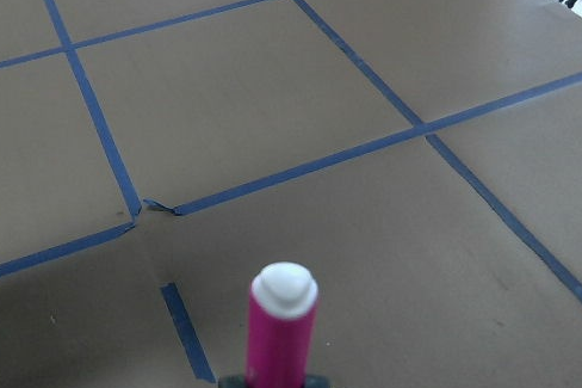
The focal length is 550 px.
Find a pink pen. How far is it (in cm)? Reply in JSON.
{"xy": [284, 290], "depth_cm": 12.4}
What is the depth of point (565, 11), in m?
0.551
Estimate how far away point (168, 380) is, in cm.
32.0
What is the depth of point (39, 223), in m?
0.397
